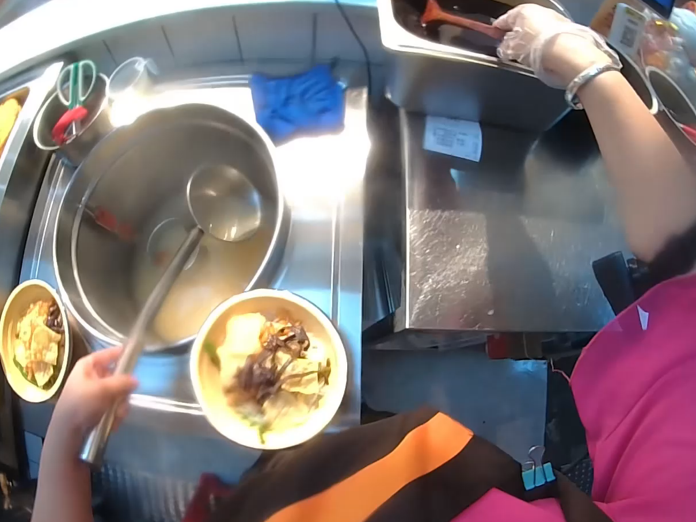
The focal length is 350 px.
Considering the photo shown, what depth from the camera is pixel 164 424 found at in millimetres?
1035

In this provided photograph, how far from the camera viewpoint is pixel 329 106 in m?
0.575

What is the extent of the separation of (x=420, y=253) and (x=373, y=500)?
27.5 centimetres

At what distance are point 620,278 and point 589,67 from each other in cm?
16.9

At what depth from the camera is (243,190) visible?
0.669 m

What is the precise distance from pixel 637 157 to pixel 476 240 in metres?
0.231

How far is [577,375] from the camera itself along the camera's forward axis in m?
0.249

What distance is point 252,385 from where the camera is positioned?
379 millimetres

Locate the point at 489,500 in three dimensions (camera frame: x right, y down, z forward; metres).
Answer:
(0.095, 0.161, 0.184)

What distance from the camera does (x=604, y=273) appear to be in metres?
0.229

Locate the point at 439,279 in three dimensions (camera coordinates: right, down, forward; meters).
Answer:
(0.104, 0.021, 0.395)

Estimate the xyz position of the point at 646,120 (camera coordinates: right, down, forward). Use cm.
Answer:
(22.8, -11.5, 18.3)

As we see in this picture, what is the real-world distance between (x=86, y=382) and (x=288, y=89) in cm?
54.3

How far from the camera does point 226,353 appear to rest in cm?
40.4

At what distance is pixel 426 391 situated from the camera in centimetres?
114.6

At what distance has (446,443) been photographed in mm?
241
